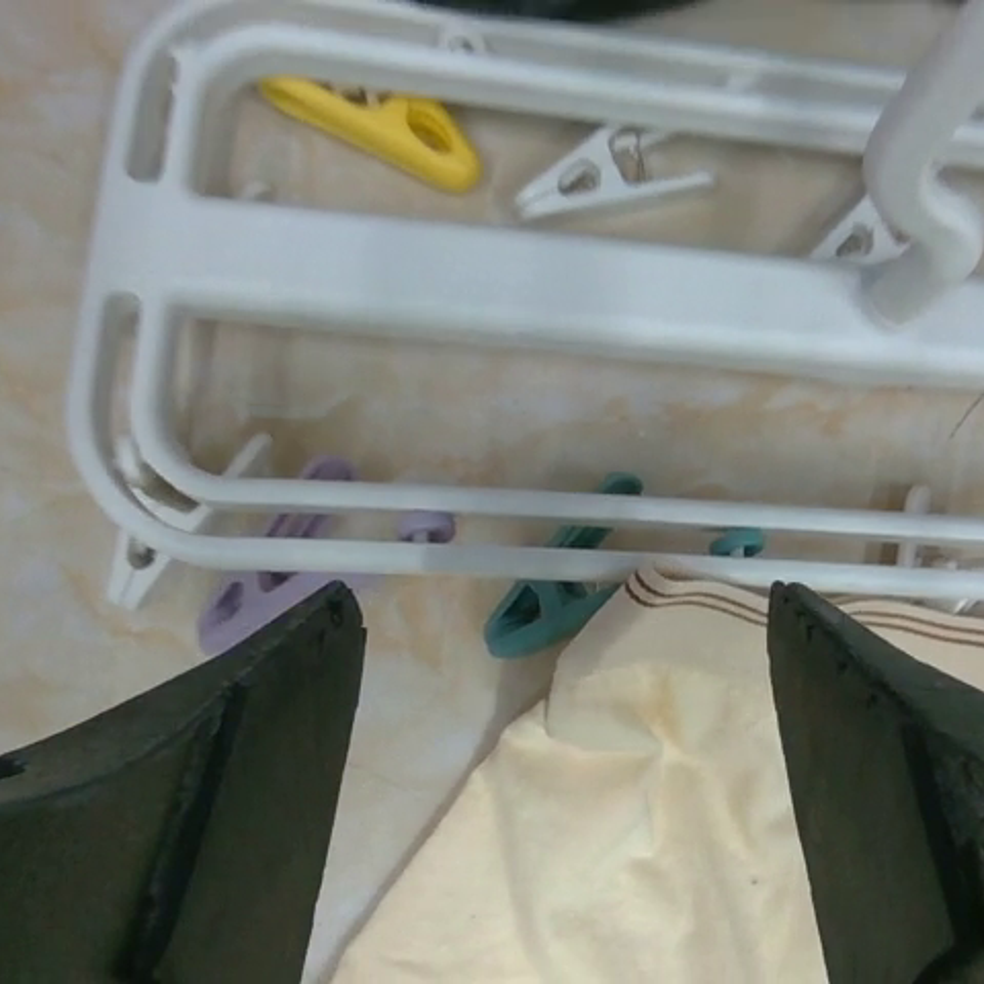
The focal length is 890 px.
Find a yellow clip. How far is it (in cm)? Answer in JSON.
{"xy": [400, 128], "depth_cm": 22.2}
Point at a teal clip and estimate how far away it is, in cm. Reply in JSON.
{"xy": [546, 609], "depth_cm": 22.0}
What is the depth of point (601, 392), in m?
0.243
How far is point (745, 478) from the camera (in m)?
0.248
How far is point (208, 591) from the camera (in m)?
0.226
